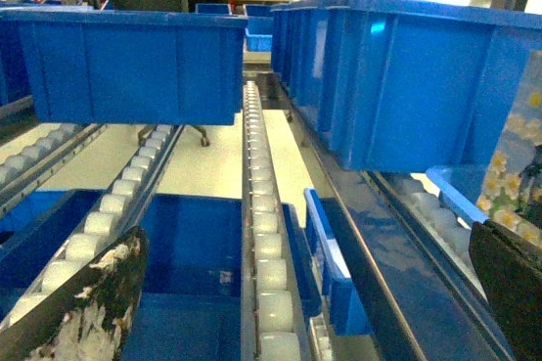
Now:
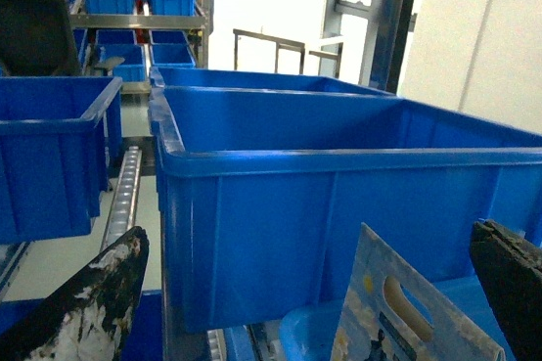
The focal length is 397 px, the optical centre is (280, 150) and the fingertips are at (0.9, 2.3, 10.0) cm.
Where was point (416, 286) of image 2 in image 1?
out of view
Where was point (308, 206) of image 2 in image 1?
[465, 61]
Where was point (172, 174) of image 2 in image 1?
[354, 9]
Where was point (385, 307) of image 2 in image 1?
out of view
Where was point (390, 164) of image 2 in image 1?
out of view
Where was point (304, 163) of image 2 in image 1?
[469, 14]
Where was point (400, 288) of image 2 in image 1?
out of view
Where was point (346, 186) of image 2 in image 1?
[501, 45]
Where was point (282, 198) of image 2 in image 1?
[444, 48]
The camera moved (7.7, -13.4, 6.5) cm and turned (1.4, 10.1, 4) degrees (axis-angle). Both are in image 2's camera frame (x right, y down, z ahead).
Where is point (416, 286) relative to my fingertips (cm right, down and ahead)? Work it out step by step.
In image 1: out of view, so can't triangulate
Estimated depth ≈ 22.0 cm
Right of the camera = (x - centre x) · depth / focal length = (416 - 280) · 22.0 / 397 = 7.5 cm
Down from the camera = (y - centre y) · depth / focal length = (286 - 150) · 22.0 / 397 = 7.5 cm
Offset = (right, down, depth) - fingertips = (7.5, 7.5, 22.0) - (0.9, 2.3, 10.0) = (6.6, 5.2, 12.0) cm
Would closing now pinch that exact spot? no
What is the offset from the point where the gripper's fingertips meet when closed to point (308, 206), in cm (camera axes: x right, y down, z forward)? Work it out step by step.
In image 1: (465, 61)
Lens distortion: small
Corrected for the turn = (465, 61) rotated by (-1.4, -10.1, -4) degrees = (379, 67)
Disparity in y = 67 - 206 = -139 px
Pixels from centre = 67 - 150 = -83 px
Depth = (focal length · move down - pixels from centre · move ahead) / disparity = (397 · (-13.4) - (-83) · 6.5) / (-139) = (-5319.8 - (-539.5)) / (-139) = -4780.3 / (-139) = 34.4 cm
Right of the camera ≈ 2.5 cm
Down from the camera ≈ 5.0 cm
Offset = (right, down, depth) - fingertips = (2.5, 5.0, 34.4) - (0.9, 2.3, 10.0) = (1.6, 2.7, 24.4) cm
Would closing now pinch that exact spot? no
